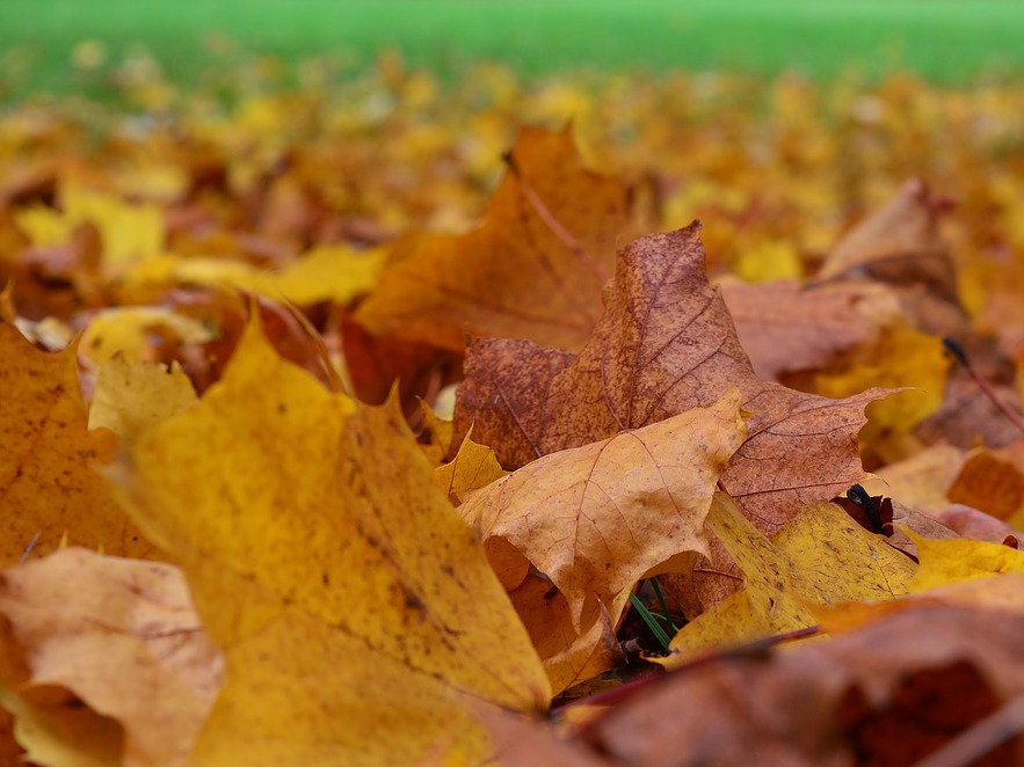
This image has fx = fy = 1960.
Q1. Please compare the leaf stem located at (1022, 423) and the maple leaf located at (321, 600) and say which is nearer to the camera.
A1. The maple leaf

